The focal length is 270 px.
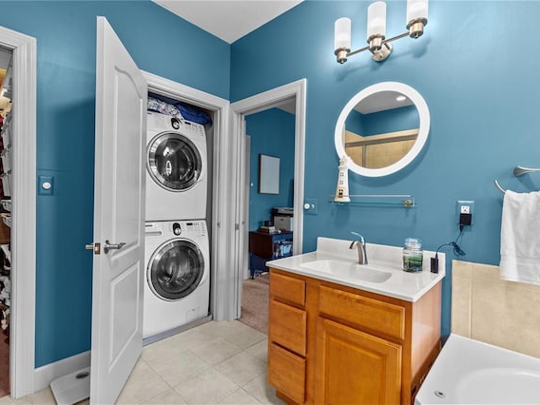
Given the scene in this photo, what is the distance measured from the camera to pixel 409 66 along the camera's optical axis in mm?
1598

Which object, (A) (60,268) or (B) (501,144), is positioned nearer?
(B) (501,144)

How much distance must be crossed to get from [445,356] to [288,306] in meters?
0.73

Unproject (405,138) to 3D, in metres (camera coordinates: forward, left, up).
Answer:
(1.61, -0.78, 0.37)

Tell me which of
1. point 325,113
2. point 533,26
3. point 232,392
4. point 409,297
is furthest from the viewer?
point 325,113

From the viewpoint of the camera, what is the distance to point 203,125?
2712mm

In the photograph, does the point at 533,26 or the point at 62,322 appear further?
the point at 62,322

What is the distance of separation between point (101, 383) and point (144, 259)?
840mm

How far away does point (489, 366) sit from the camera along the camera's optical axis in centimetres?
118

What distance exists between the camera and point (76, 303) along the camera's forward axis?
1.77 meters

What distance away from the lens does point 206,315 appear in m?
2.62

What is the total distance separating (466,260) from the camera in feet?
4.66

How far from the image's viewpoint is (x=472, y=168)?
1.40 metres

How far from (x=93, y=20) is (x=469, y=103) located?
2.31m

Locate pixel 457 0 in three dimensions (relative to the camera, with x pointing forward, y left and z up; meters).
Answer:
(1.45, -0.97, 1.05)

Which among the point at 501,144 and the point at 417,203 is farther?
the point at 417,203

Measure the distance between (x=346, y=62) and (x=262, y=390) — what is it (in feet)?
7.06

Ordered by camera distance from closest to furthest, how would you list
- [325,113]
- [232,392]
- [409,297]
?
[409,297] < [232,392] < [325,113]

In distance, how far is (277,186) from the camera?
4.38 m

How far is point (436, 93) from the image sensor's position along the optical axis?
1.51 m

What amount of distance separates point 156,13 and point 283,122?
101 inches

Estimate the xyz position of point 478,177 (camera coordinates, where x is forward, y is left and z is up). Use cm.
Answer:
(139, -103, 13)

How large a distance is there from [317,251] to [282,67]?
148cm
